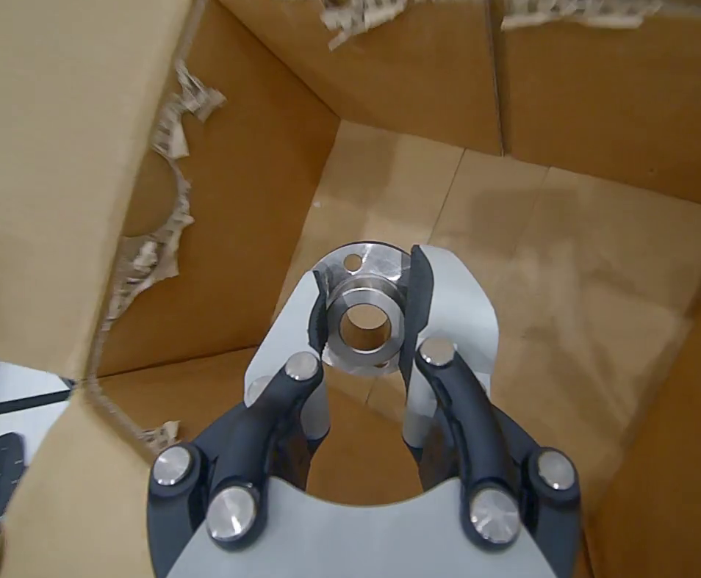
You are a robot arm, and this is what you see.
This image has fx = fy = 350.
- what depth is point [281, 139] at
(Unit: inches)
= 9.8
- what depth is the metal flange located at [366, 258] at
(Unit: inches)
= 4.9
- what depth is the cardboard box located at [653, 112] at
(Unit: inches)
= 5.0
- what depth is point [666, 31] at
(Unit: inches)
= 3.4
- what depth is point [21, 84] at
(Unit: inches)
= 6.2
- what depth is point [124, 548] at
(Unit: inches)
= 7.0
